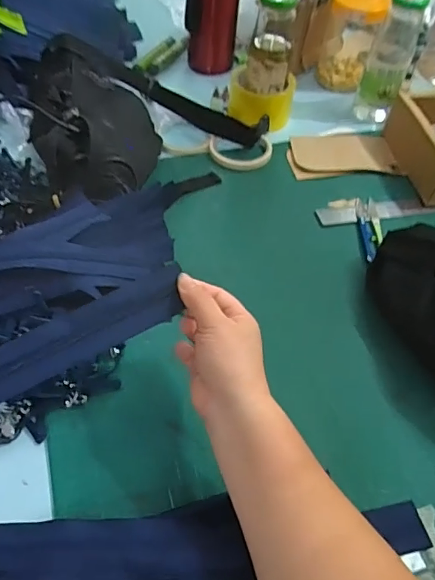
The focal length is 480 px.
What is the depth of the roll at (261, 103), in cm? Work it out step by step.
Opposite edges: (228, 89), (293, 99)
Real size across the line of sight ≈ 10.0 cm
Size in pixels = √((293 − 228)² + (99 − 89)²) = 66 px
Distance from the camera = focal length × real size ÷ size in pixels = 480 × 10.0 ÷ 66 = 72.7 cm
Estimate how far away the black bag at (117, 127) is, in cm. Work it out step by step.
Opposite edges: (41, 55), (255, 145)
Real size across the line of sight ≈ 31.6 cm
Size in pixels = √((255 − 41)² + (145 − 55)²) = 232 px
Distance from the camera = focal length × real size ÷ size in pixels = 480 × 31.6 ÷ 232 = 65.4 cm
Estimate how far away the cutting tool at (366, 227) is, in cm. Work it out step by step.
Opposite edges: (360, 199), (370, 263)
Real size across the line of sight ≈ 8.2 cm
Size in pixels = √((370 − 360)² + (263 − 199)²) = 65 px
Distance from the camera = focal length × real size ÷ size in pixels = 480 × 8.2 ÷ 65 = 60.6 cm
